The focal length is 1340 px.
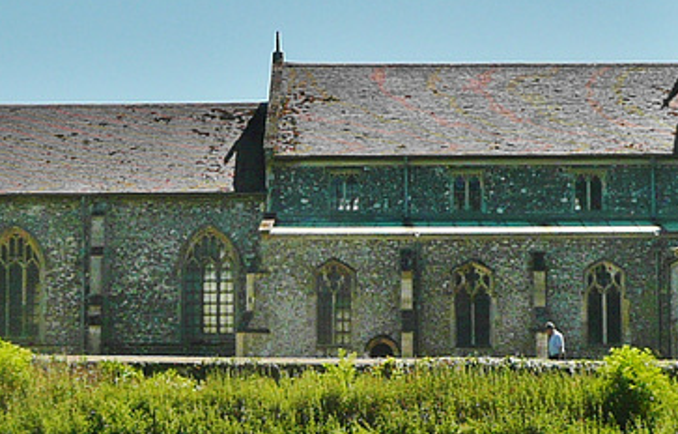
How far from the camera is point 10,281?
40.9 meters

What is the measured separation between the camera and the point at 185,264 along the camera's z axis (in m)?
40.2

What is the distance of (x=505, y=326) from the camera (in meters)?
36.9

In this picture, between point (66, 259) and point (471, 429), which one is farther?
point (66, 259)

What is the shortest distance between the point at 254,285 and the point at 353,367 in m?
15.4

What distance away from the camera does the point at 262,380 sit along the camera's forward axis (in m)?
22.2

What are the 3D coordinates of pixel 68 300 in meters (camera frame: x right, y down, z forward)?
(-7.95, 2.43, 40.33)

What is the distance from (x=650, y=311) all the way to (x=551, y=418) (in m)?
17.0

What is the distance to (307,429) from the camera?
2095 cm

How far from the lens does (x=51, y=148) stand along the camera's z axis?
42765 mm

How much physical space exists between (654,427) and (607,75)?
24.7 meters

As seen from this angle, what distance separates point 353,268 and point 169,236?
6.13 m

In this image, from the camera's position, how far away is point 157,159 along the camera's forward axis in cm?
4172

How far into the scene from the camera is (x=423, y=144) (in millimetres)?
40306

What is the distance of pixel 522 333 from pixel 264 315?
281 inches

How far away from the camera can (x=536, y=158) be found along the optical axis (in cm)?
3946

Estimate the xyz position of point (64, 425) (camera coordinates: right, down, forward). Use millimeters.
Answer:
(-4237, 3217, 21283)

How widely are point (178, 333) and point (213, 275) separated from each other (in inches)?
77.6

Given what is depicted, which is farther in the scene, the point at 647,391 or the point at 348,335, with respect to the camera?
the point at 348,335

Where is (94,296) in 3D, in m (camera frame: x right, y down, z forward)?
(-7.08, 2.29, 39.67)
